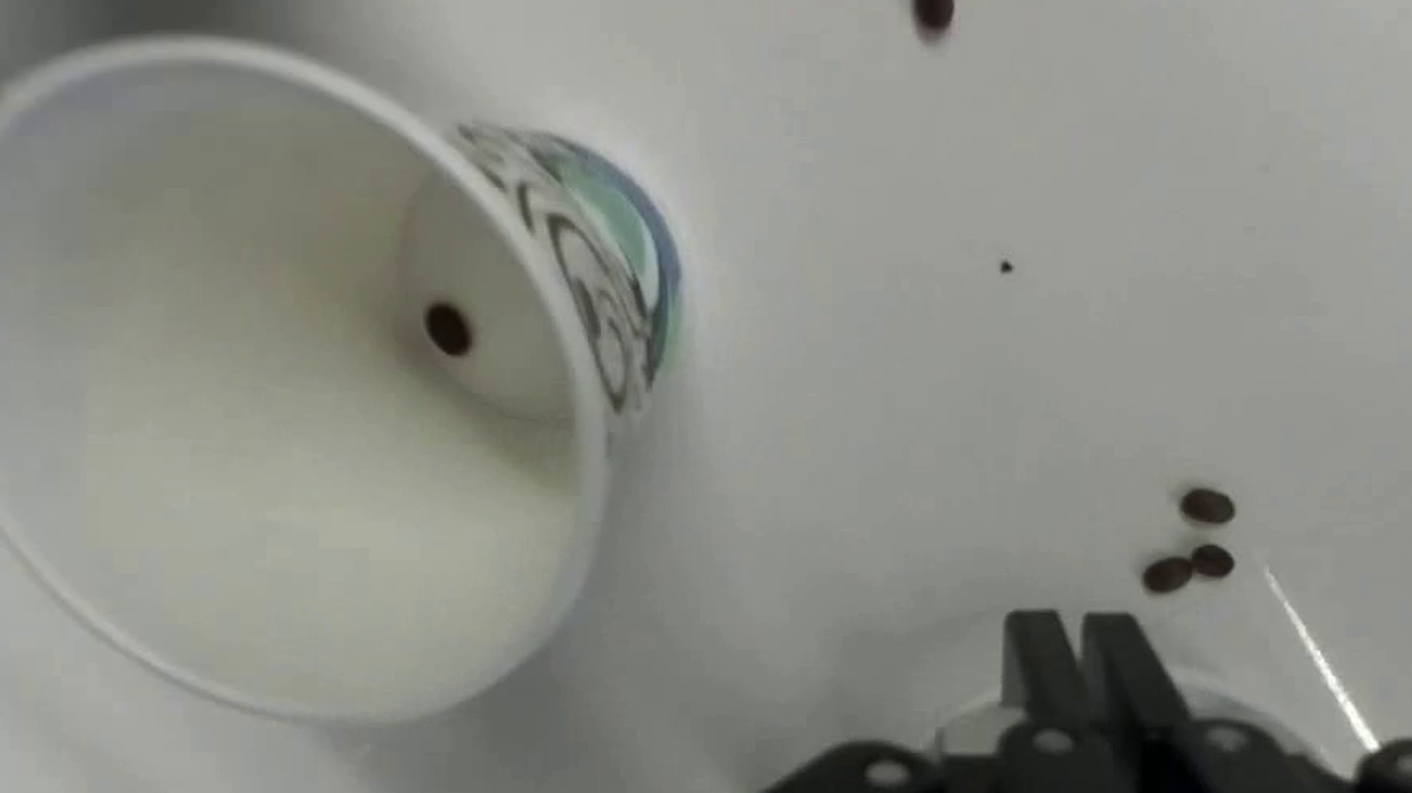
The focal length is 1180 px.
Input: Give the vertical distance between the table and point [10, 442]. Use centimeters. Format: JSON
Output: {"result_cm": 10.6}
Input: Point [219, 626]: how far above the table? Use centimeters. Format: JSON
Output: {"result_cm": 10.3}
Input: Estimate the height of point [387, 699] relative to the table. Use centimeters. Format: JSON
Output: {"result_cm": 11.0}
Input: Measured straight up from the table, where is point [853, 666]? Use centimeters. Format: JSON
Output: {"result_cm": 0.0}
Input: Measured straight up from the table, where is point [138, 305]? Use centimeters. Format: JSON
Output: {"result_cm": 9.8}
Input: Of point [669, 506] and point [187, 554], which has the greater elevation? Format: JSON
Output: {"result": "point [187, 554]"}
